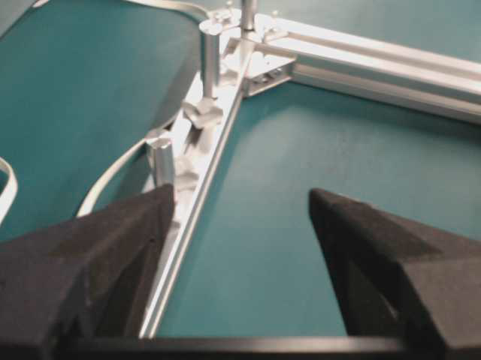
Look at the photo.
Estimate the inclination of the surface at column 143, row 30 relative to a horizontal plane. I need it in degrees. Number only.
0

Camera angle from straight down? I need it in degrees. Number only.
34

